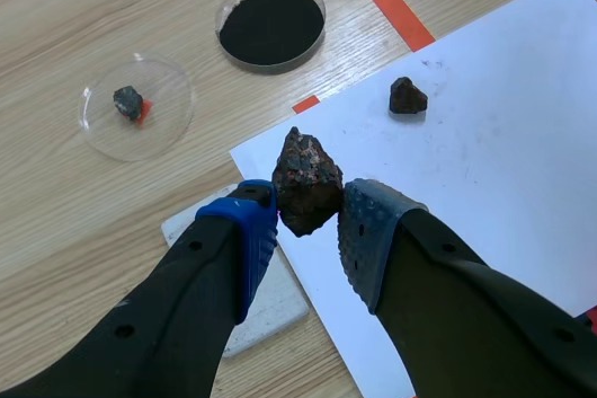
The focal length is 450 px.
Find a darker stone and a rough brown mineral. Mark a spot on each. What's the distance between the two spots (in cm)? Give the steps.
Darker stone: pixel (127, 100), depth ≈ 32.6 cm
Rough brown mineral: pixel (408, 100), depth ≈ 30.7 cm
Gap across the image ≈ 20.1 cm
Depth gap = 32.6 - 30.7 = 1.9 cm
Total distance = √(gap across the image² + depth gap²) = √(20.1² + 1.9²) = 20.2 cm
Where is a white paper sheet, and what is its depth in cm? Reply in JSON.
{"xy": [516, 155], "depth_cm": 30.2}
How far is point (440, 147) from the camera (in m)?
0.31
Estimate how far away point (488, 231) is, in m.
0.29
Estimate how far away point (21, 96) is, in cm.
36.3
